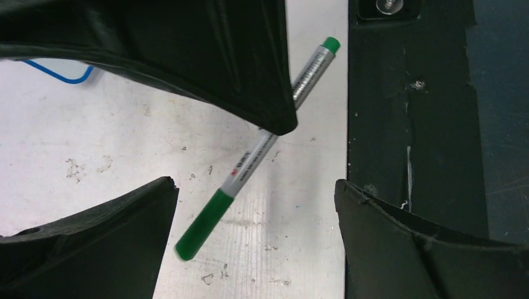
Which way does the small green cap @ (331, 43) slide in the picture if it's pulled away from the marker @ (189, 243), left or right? right
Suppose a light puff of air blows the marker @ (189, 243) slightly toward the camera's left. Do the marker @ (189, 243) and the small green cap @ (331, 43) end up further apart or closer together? further apart
